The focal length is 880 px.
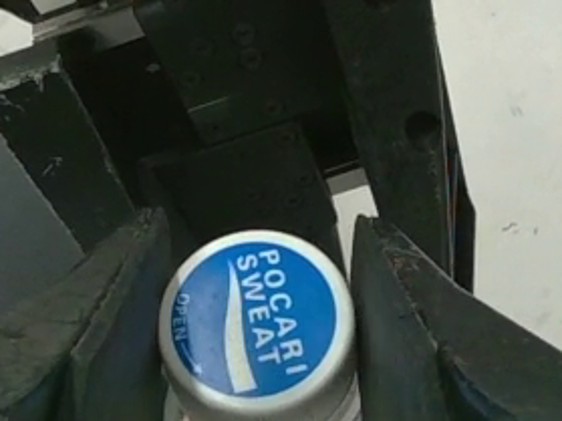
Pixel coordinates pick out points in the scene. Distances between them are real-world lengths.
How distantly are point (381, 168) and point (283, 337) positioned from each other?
71 mm

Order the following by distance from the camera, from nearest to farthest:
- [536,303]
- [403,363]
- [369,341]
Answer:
1. [403,363]
2. [369,341]
3. [536,303]

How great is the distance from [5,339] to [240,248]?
0.052m

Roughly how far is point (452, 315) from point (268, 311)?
0.132ft

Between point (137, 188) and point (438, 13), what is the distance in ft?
1.585

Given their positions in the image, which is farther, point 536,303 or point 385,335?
point 536,303

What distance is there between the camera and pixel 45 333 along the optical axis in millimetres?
93

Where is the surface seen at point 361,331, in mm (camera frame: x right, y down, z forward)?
(12, 18, 132)

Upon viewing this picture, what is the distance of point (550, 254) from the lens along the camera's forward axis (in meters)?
0.524

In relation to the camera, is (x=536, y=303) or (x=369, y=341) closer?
(x=369, y=341)

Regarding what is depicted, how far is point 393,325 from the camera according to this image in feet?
0.342

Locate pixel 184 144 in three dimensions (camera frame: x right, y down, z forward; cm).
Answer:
(-2.4, -1.7, 22.0)

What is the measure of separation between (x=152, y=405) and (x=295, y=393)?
0.021 metres

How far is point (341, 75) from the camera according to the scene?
187mm

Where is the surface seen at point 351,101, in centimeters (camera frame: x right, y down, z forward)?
(1.5, -2.4, 18.8)

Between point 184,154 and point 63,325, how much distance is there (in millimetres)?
126

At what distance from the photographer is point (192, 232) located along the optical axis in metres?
0.238

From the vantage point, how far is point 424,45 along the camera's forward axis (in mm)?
181

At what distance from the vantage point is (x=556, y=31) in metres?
0.589

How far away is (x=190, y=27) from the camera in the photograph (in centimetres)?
18.9

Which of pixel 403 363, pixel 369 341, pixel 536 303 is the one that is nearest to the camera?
pixel 403 363

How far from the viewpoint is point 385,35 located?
0.589ft
